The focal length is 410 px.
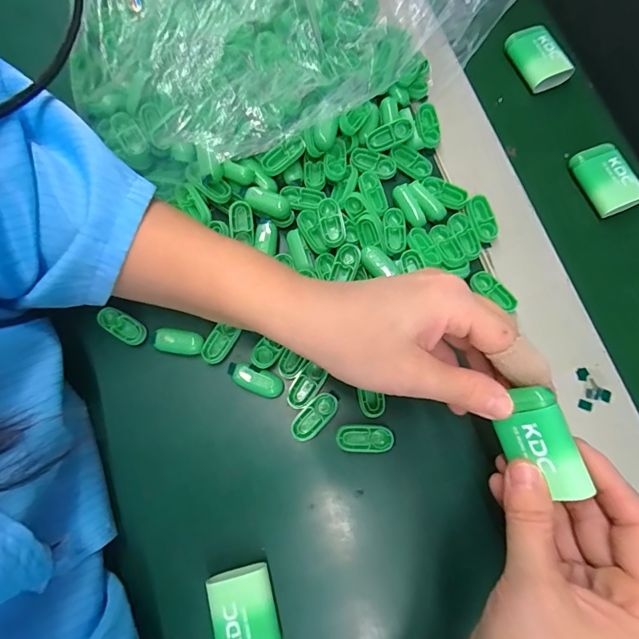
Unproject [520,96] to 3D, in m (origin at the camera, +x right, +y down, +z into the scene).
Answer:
(0.162, -0.179, 0.329)

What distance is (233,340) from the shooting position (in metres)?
0.267

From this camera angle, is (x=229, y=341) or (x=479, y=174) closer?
(x=229, y=341)

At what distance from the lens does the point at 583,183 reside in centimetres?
29.7

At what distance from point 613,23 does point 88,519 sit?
64.4cm

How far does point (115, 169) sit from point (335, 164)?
0.460 ft

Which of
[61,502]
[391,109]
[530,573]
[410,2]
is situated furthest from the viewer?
[391,109]

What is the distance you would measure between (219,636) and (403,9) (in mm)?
392

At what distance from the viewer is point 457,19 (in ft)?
1.070

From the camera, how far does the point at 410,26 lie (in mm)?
270

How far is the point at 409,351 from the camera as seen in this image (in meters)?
0.184

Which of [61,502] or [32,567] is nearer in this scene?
[32,567]

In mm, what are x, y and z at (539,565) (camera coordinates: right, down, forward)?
(90, 101, 168)

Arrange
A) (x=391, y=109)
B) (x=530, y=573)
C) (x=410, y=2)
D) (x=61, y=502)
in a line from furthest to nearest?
(x=391, y=109), (x=410, y=2), (x=61, y=502), (x=530, y=573)

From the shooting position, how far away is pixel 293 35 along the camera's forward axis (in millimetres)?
285

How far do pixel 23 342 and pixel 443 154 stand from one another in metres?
0.296

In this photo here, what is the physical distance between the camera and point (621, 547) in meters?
0.170

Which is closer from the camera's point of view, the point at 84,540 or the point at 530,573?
the point at 530,573

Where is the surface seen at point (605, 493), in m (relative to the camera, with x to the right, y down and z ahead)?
(0.125, 0.076, 0.179)

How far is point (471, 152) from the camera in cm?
30.6

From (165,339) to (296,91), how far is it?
0.184 meters

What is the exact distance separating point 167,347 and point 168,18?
0.737 feet

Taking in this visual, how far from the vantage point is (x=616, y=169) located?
29.2 centimetres
